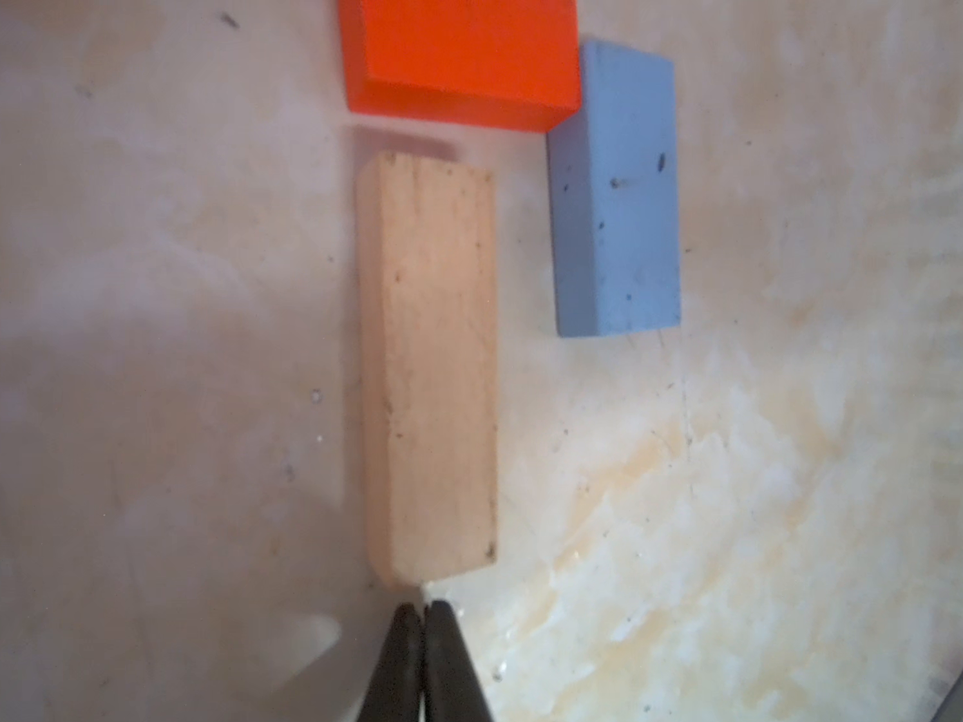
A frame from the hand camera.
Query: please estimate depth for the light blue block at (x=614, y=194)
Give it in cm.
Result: 9.8
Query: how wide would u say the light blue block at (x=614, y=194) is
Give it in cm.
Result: 3.1
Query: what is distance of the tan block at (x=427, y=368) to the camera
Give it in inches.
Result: 3.2
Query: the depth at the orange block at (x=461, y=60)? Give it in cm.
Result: 8.2
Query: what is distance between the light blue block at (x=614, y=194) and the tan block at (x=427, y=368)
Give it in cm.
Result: 5.9
